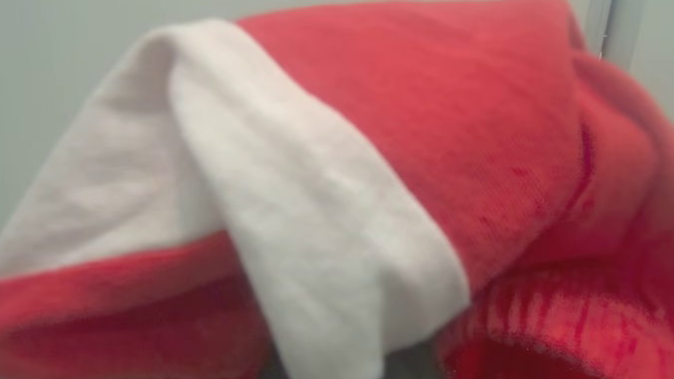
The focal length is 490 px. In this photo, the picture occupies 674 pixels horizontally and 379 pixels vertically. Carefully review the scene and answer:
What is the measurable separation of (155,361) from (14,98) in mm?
766

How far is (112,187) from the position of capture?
0.08 m

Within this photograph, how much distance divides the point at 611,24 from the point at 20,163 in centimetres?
87.1

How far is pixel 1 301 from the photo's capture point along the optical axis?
7.6cm

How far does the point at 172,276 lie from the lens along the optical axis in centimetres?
7.7

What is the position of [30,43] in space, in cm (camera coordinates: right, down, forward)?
(-42.4, -20.2, 67.0)

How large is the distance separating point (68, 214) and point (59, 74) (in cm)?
71.7

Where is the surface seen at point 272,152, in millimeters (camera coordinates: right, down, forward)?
(-9, -5, 72)

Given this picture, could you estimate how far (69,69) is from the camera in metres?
0.68

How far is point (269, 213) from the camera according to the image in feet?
0.23

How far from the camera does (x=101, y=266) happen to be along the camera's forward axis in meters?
0.08

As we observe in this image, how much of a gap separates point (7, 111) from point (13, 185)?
11.1 cm

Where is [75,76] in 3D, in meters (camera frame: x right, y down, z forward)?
(-0.368, -0.159, 0.685)

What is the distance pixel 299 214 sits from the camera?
70mm

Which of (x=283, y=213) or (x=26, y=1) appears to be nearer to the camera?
(x=283, y=213)

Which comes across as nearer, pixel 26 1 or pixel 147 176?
pixel 147 176

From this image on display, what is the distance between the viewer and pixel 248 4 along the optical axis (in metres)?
0.65

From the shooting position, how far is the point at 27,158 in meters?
0.72

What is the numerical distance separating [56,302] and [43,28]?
73.0 centimetres
